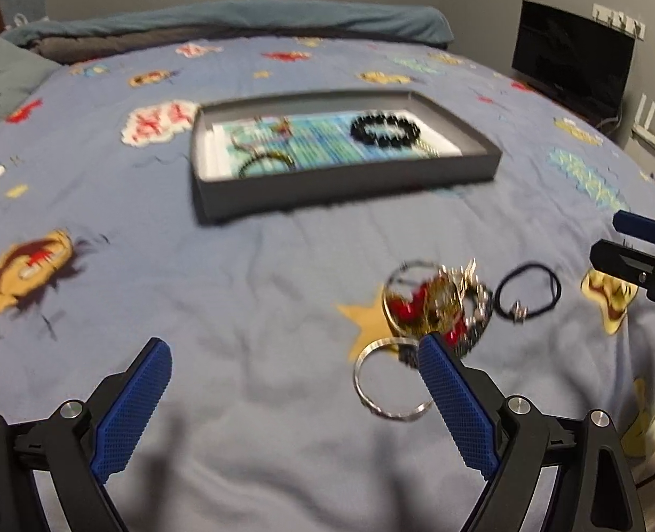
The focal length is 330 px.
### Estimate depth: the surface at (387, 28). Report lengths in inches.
40 in

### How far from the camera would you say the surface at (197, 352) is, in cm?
16 cm

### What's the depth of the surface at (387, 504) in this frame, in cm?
12 cm

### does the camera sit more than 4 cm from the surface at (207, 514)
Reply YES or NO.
YES

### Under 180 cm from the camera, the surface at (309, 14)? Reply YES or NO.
YES

